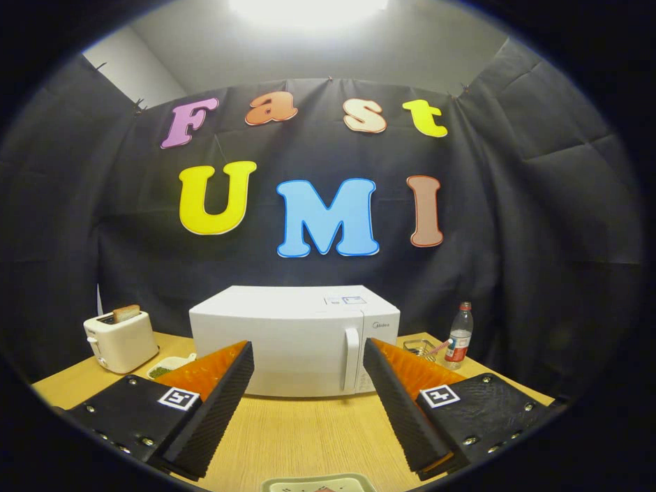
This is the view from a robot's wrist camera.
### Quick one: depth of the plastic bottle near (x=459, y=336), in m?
In this image, the depth of the plastic bottle near (x=459, y=336) is roughly 0.466 m.

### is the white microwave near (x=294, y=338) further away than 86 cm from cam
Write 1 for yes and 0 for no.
0

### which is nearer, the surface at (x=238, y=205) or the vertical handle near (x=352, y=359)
Looking at the surface at (x=238, y=205) and the vertical handle near (x=352, y=359), what sits nearer the lens is the vertical handle near (x=352, y=359).

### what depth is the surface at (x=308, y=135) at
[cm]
From the lens, the surface at (x=308, y=135) is about 79.8 cm away.

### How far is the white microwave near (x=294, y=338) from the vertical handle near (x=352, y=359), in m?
The distance separating the white microwave near (x=294, y=338) and the vertical handle near (x=352, y=359) is roughly 0.120 m.

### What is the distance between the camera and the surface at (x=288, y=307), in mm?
The distance from the camera to the surface at (x=288, y=307) is 424 mm.

